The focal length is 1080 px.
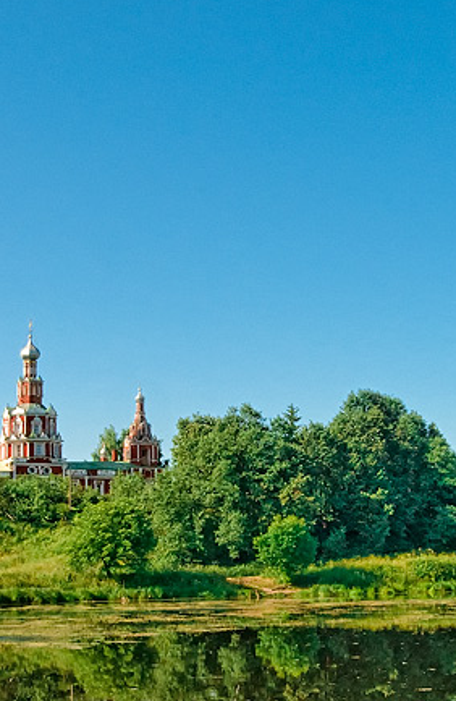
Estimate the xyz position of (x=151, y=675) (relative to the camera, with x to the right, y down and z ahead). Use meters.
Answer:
(-1.02, 4.34, 14.04)

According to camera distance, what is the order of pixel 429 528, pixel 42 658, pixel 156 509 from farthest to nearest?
pixel 429 528, pixel 156 509, pixel 42 658

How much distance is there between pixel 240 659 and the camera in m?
16.0

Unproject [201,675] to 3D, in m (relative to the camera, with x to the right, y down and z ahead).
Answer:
(-0.36, 4.39, 14.20)

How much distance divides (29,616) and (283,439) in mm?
21940

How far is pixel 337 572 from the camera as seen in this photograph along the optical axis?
117ft

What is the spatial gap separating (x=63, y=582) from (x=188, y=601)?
3.42 meters

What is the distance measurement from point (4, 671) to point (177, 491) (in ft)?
83.3

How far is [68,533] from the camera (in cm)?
3499

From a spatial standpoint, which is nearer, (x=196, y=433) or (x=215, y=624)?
(x=215, y=624)

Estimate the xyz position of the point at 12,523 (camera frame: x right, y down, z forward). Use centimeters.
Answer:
(-981, 798, 4889)

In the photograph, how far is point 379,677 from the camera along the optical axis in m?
13.8

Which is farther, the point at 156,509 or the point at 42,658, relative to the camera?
the point at 156,509

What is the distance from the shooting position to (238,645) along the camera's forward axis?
18122 mm

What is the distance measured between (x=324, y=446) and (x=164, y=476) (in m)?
7.62

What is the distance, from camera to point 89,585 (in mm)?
28744

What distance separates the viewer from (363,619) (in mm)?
23513

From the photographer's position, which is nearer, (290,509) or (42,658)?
(42,658)

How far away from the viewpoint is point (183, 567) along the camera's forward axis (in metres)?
36.5

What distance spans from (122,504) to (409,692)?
18.2 meters

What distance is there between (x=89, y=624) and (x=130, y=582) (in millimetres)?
8305

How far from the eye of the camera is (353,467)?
47.8 metres

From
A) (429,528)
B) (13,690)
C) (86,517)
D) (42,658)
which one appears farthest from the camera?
(429,528)
